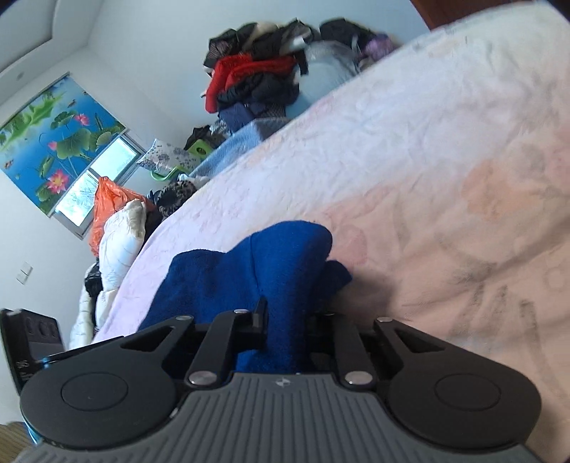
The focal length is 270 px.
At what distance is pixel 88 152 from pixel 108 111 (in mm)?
532

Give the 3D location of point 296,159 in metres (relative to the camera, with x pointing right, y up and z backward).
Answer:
(0.019, 0.102, -0.340)

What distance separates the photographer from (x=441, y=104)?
0.614ft

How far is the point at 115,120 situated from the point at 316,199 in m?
2.839

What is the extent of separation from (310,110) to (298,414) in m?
0.478

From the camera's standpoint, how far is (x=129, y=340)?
0.220ft

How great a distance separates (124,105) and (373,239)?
3.061 metres

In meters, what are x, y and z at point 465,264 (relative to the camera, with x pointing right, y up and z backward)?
(0.090, -0.014, -0.107)

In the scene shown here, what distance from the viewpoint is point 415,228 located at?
144mm

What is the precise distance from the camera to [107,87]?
2079 millimetres

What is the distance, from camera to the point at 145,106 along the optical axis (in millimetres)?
2414

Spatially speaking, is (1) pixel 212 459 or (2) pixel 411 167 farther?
(2) pixel 411 167

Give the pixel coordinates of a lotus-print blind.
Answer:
(53, 132)

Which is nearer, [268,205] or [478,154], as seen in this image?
[478,154]

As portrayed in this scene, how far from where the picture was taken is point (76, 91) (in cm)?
181.3

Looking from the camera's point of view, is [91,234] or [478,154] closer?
[478,154]

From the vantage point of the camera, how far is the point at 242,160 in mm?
555

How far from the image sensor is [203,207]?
0.531 metres
